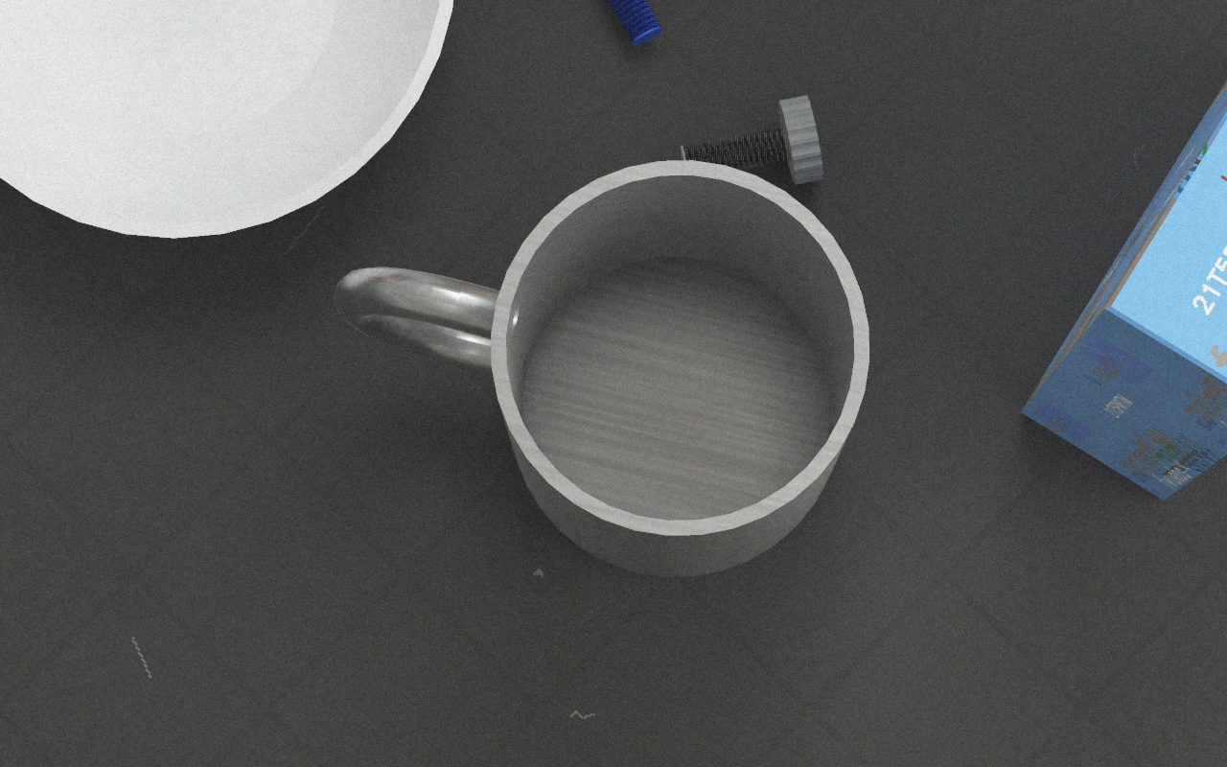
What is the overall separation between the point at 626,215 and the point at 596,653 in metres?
0.112

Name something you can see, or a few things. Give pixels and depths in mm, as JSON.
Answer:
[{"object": "mug", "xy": [656, 360], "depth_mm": 883}]

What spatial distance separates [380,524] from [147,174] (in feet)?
0.307

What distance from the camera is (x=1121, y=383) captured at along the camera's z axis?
30.75 inches

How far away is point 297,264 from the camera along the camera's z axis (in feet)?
2.921

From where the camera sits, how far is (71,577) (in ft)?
2.894

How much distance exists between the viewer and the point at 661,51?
89.6 cm

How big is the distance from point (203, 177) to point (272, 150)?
17mm

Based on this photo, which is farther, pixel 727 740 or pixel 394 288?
pixel 727 740

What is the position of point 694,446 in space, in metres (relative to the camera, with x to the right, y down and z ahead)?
(0.018, 0.014, 0.881)

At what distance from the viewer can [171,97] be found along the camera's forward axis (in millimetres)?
891

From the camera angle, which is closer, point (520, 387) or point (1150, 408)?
point (1150, 408)

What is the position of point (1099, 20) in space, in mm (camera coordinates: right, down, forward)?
(110, -82, 896)

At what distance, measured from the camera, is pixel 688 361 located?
883 millimetres

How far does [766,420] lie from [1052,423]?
6.3 centimetres

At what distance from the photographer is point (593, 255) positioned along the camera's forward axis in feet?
2.792

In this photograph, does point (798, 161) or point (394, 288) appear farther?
point (798, 161)

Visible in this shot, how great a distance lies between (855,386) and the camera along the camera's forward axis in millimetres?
777
